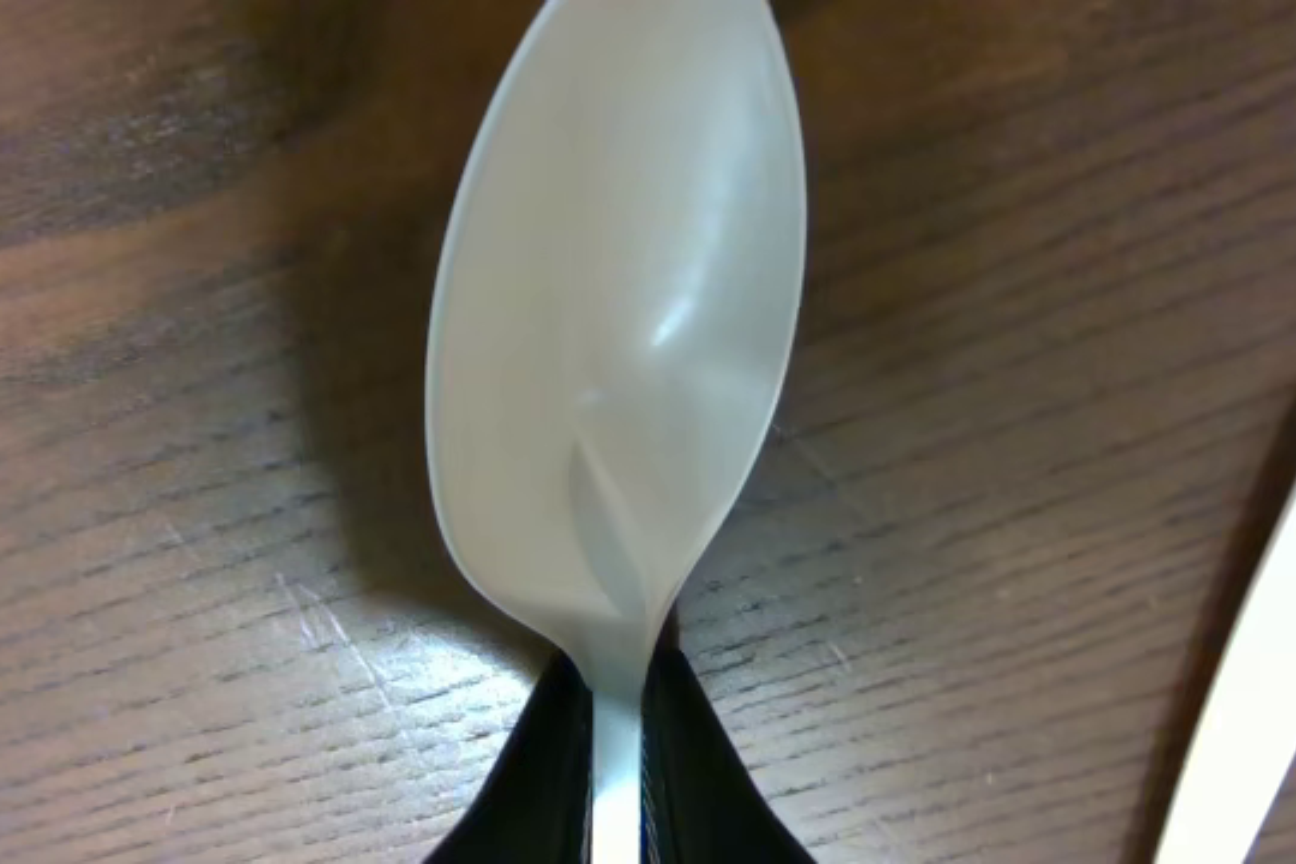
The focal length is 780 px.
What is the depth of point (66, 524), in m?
0.087
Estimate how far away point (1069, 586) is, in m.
0.093
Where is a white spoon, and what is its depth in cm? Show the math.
Pixel: (615, 310)
Edge pixels: (429, 381), (758, 447)
Size in pixels = sqrt((758 - 429)**2 + (447 - 381)**2) = 336 px
True size ~ 3.5 cm
Depth = focal length * true size / size in pixels = 780 * 3.5 / 336 = 8.1 cm
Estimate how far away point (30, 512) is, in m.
0.086
